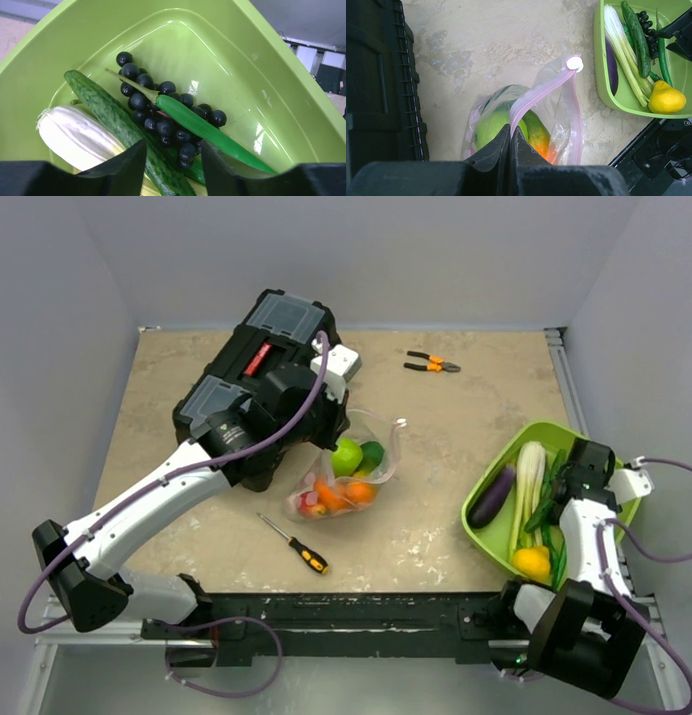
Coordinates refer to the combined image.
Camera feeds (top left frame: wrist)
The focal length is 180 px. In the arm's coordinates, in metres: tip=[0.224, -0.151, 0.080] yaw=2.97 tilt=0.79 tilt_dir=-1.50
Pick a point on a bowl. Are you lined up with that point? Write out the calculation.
Bowl: pixel (253, 69)
Spot straight below the gripper: (180, 137)
Gap right in the image ≈ 0.071 m
Gap up in the image ≈ 0.067 m
Image right, in the arm's axes = (cos(yaw), sin(yaw)) = (cos(2.97), sin(2.97)) = (-0.985, 0.171)
Image up, in the arm's axes = (-sin(yaw), cos(yaw)) = (-0.171, -0.985)
Move = gap right × image right + gap up × image up = 0.071 × (-0.985, 0.171) + 0.067 × (-0.171, -0.985) = (-0.081, -0.054) m
Target = tip + move = (0.224, -0.151) + (-0.081, -0.054) = (0.143, -0.205) m
Length of the move = √((-0.081)² + (-0.054)²) = 0.097 m
Lined up (within 0.02 m)? 0.097 ≥ 0.02, so no
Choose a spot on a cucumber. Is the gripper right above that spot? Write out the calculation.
Cucumber: pixel (110, 110)
Spot straight below the gripper: (180, 137)
Gap right in the image ≈ -0.070 m
Gap up in the image ≈ 0.027 m
Image right, in the arm's axes = (cos(yaw), sin(yaw)) = (cos(2.97), sin(2.97)) = (-0.985, 0.171)
Image up, in the arm's axes = (-sin(yaw), cos(yaw)) = (-0.171, -0.985)
Move = gap right × image right + gap up × image up = -0.070 × (-0.985, 0.171) + 0.027 × (-0.171, -0.985) = (0.064, -0.039) m
Target = tip + move = (0.224, -0.151) + (0.064, -0.039) = (0.288, -0.190) m
Length of the move = √(0.064² + (-0.039)²) = 0.075 m
Lined up (within 0.02 m)? 0.075 ≥ 0.02, so no
